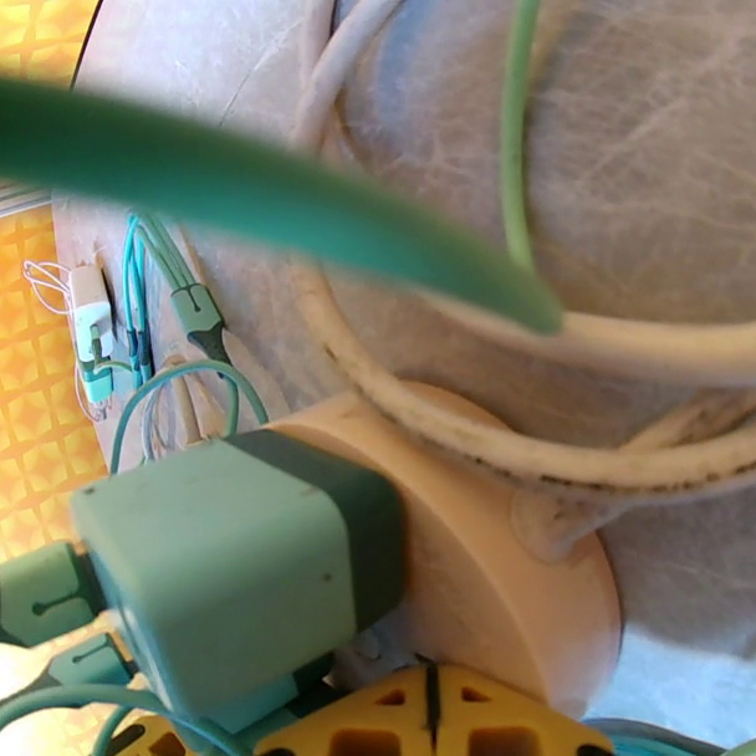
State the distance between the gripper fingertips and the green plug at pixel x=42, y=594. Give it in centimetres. 7.4 centimeters
